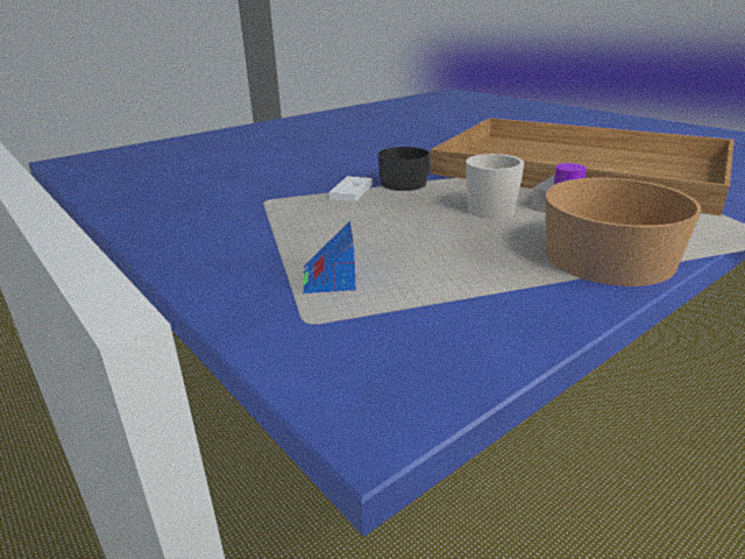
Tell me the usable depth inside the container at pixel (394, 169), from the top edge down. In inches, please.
1.4 inches
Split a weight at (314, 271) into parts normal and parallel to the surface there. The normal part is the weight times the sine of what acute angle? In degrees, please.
47 deg
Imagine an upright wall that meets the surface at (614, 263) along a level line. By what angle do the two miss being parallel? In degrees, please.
7 deg
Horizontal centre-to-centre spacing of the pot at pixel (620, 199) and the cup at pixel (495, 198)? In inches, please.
6.1 inches
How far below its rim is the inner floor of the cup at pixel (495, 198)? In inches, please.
2.1 inches
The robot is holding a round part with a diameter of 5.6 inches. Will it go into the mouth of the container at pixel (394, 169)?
no
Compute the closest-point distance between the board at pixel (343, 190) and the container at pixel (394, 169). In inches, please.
0.4 inches
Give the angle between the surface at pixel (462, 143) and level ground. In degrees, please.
89 deg
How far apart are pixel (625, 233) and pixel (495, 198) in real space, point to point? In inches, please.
6.9 inches
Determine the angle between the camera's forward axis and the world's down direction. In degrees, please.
62 deg
